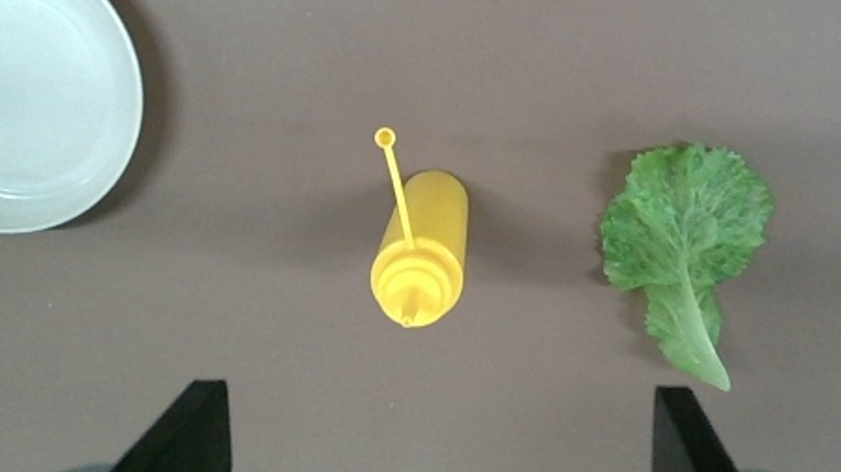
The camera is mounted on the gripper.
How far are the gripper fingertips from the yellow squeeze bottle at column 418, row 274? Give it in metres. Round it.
0.20 metres
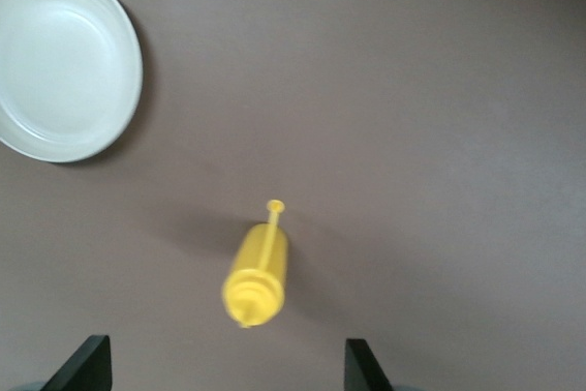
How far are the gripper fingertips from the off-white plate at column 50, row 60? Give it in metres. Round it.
0.40 metres
